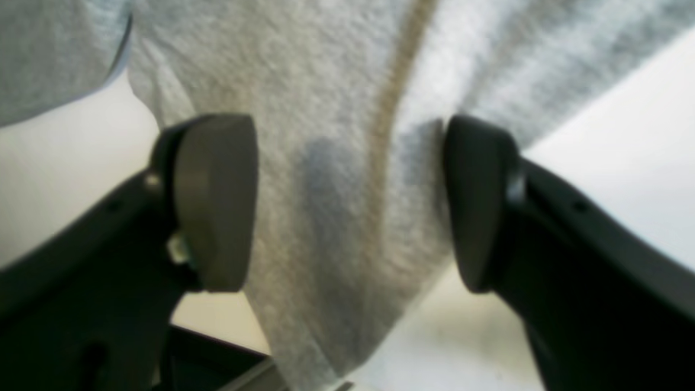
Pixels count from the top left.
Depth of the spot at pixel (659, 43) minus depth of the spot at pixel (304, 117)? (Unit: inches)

-2.2 inches

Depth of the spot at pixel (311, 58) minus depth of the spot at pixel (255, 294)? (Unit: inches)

-1.5 inches

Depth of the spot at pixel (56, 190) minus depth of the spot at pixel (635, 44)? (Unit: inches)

7.2 inches

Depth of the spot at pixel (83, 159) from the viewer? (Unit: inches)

9.3 inches

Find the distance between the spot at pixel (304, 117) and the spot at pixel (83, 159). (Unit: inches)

6.6 inches

